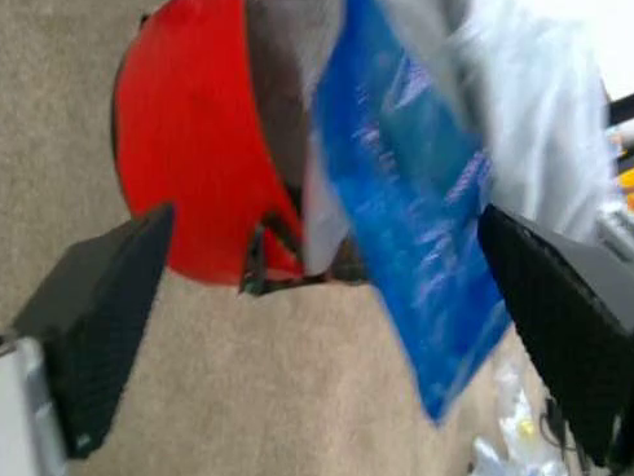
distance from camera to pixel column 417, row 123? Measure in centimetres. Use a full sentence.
The z-distance from the camera to pixel column 417, row 123 is 13.9 centimeters.
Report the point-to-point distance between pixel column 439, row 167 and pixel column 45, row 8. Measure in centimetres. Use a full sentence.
As the crow flies, pixel column 439, row 167 to pixel column 45, row 8 is 47.7 centimeters.
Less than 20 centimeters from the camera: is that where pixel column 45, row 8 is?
no
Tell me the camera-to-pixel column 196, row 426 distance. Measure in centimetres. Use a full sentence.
Measured from the camera, pixel column 196, row 426 is 48.7 centimeters away.
